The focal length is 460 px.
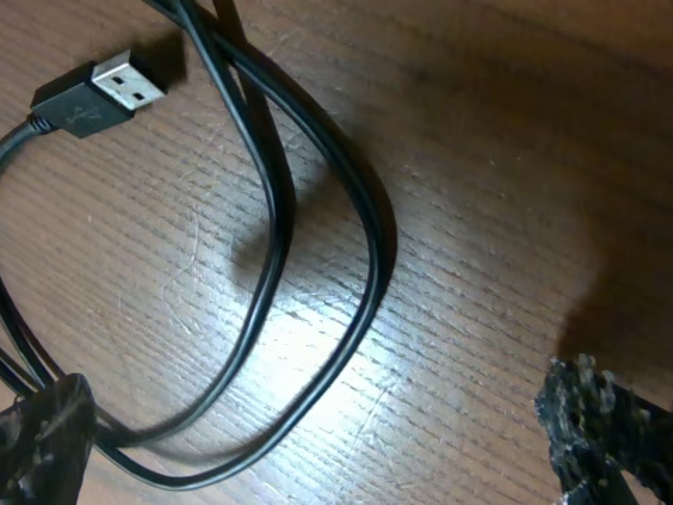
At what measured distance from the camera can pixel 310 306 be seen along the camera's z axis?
0.119 metres

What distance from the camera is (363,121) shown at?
0.326 feet

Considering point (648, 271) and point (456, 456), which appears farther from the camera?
point (456, 456)

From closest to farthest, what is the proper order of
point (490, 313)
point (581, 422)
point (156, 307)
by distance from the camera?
point (581, 422), point (490, 313), point (156, 307)

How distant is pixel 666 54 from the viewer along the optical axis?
0.268 ft

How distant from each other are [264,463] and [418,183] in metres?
0.101

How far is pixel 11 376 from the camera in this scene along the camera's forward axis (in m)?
0.166

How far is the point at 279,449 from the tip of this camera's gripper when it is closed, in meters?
0.052

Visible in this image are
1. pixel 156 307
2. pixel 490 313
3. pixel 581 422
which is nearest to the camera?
pixel 581 422

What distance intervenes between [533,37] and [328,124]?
0.043 meters

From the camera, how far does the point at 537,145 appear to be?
0.092 meters

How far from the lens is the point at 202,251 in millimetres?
122

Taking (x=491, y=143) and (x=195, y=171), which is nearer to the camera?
(x=491, y=143)

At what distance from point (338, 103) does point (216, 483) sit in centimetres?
12.9

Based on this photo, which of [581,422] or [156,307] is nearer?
[581,422]

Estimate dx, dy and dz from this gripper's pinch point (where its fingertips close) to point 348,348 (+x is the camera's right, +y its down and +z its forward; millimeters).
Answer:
(10, -10, 24)

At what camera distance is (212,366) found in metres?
0.135

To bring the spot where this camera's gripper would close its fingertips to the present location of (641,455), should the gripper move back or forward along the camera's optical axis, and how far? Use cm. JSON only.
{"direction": "back", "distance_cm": 2.4}

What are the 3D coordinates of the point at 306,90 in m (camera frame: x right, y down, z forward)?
(-0.007, -0.036, 0.100)

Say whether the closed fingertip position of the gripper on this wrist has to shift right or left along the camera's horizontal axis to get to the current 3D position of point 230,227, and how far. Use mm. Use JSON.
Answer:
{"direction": "left", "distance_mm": 21}

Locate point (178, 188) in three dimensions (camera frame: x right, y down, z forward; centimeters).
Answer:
(-4.2, -1.7, 11.8)

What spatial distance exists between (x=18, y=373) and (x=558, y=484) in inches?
7.21

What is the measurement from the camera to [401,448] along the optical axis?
125 millimetres

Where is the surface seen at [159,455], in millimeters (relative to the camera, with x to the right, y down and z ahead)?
(-63, 71, 156)

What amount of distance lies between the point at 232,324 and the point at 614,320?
0.093 meters

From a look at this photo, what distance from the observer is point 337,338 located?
11.9 cm

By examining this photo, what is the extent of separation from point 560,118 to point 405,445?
0.291ft
